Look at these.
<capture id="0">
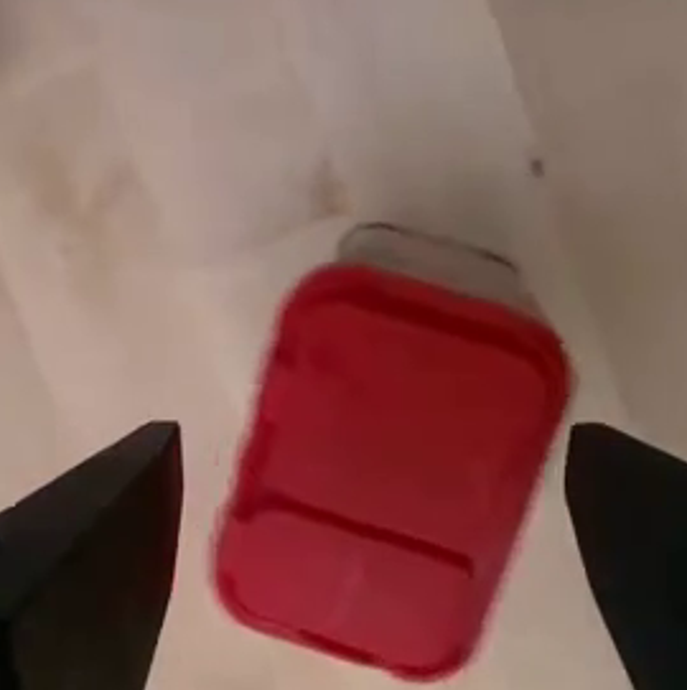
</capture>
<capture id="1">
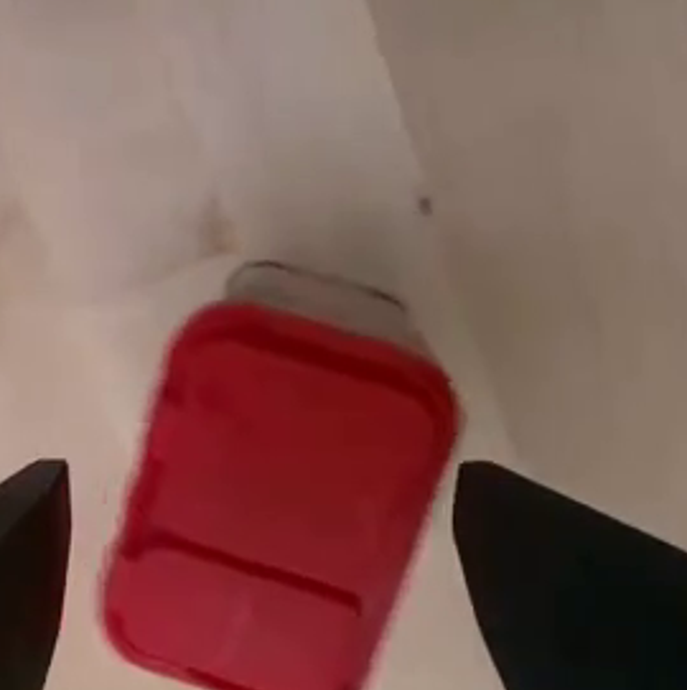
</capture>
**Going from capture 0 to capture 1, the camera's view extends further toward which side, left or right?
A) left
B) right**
B)

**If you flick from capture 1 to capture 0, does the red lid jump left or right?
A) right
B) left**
A)

